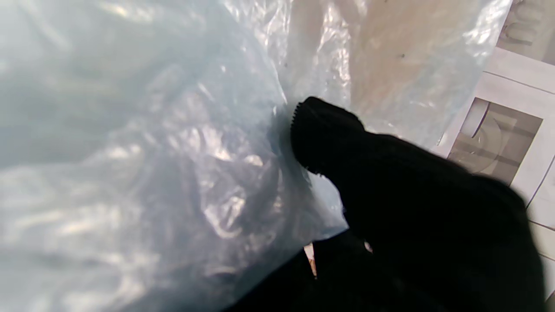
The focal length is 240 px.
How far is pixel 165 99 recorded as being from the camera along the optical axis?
0.314 feet

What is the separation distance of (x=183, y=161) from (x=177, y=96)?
2.8cm

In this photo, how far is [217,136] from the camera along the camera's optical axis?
0.337 feet

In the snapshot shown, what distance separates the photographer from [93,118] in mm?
81

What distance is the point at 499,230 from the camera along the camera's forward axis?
0.047 meters

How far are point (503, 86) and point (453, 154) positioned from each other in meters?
0.135

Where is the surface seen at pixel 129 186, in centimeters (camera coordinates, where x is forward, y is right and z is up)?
(8.2, -5.1, -1.1)

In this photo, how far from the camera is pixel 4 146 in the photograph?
0.220 ft

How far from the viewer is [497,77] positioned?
39.3 cm

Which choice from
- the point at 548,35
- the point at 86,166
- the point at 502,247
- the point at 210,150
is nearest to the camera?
the point at 502,247

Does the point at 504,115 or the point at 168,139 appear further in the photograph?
the point at 504,115

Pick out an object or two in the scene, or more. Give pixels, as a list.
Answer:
- film (151, 173)

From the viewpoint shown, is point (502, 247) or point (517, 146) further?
point (517, 146)

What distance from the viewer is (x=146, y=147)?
3.45 inches

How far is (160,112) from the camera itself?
0.093 m

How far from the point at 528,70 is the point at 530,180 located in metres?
0.190

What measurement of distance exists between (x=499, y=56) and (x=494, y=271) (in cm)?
51.5

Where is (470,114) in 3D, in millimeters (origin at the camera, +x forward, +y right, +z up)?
(407, 335, 72)
